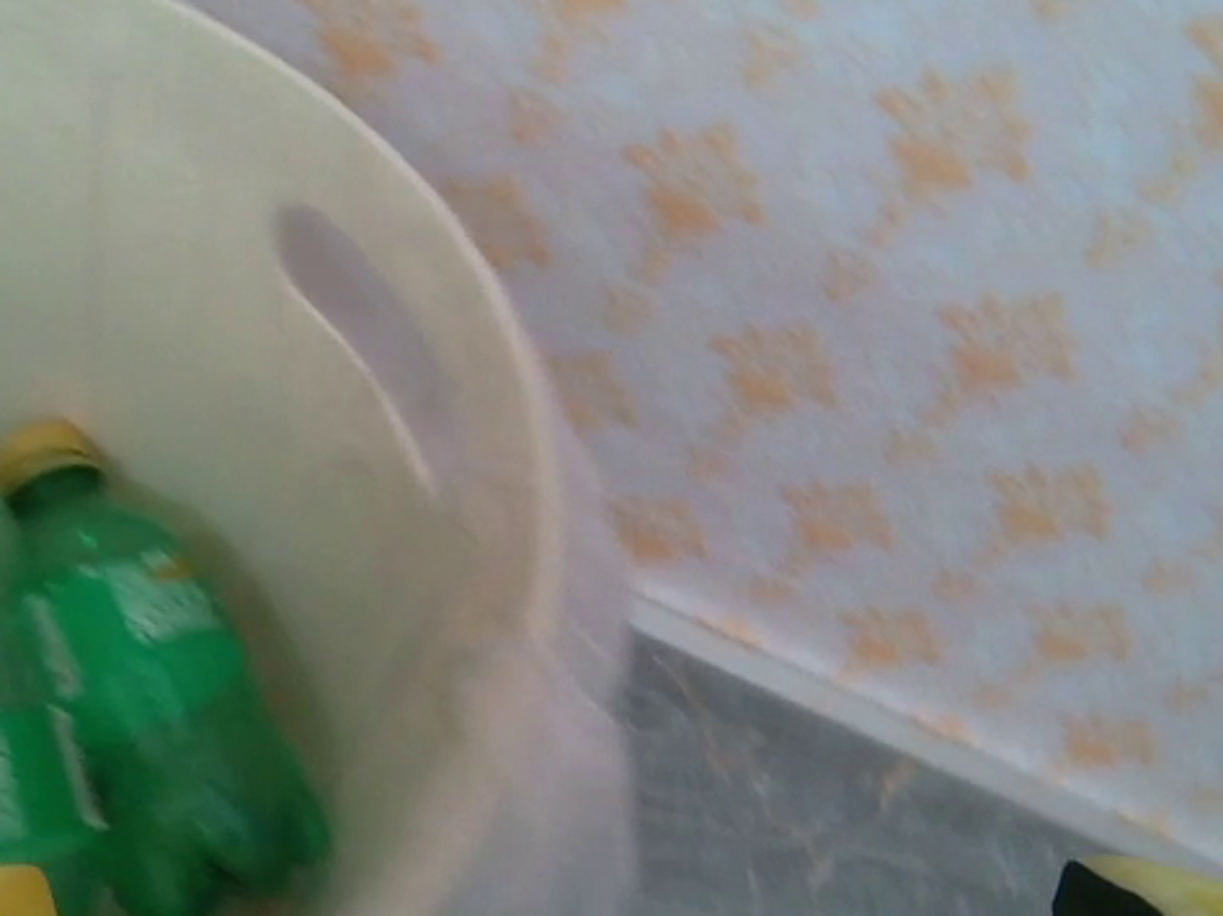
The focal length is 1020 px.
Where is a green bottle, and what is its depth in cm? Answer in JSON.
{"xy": [205, 793], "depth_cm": 26.4}
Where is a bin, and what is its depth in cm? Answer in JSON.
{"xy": [21, 194], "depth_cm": 26.7}
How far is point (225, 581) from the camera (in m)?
0.333
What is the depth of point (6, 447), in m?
0.321
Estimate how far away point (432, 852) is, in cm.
13.5
